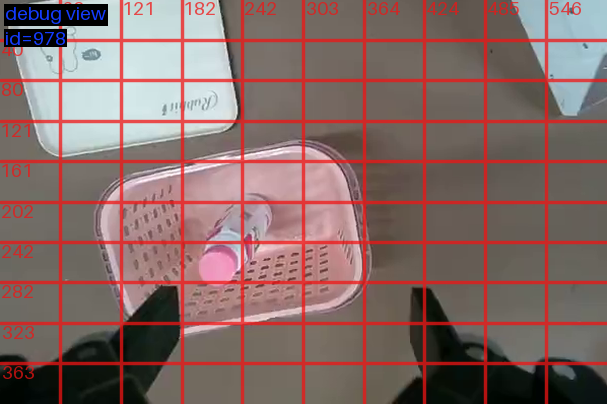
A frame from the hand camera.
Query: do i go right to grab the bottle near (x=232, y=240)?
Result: nope
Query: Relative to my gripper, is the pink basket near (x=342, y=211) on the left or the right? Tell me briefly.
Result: From what I can see, right.
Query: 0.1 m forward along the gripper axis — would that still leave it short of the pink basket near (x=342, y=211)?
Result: yep
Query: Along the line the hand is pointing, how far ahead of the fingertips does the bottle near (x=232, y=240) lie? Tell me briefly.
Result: Roughly 0.270 m ahead of the tips.
